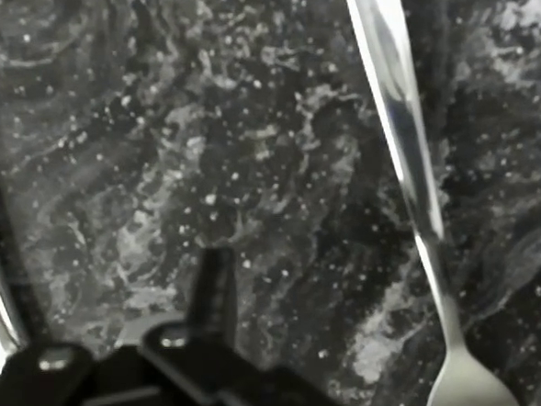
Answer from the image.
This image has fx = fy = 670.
The surface at column 23, row 176 has a depth from the camera of 19 centimeters.
In camera coordinates, the counter at column 114, row 106 has a depth of 18 centimeters.
From the lens, the surface at column 77, row 37 is about 18 centimeters away.
The fork at column 411, row 151 and the counter at column 114, row 106 sit about 8 centimeters from each other.
From the viewpoint of this photo, the fork at column 411, row 151 is 17 centimeters away.
